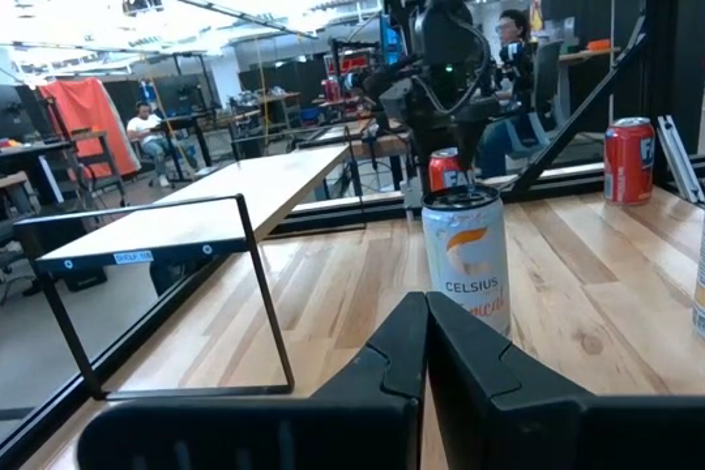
Which way should the end effector shift to line up with the silver canned beverage @ column 462, row 221, left or right?
Right.
From the tips of the fingers, how far forward along the approach axis is the silver canned beverage @ column 462, row 221?
0.172 metres.
